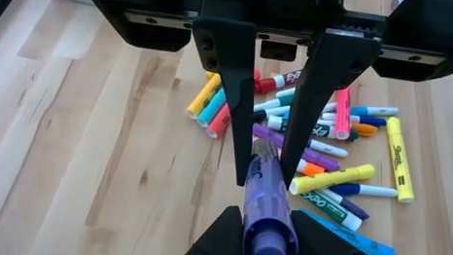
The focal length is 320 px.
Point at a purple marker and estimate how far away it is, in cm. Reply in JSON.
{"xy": [269, 235], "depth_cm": 8.9}
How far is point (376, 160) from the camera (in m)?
0.416
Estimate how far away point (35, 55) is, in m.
0.432
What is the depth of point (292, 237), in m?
0.088
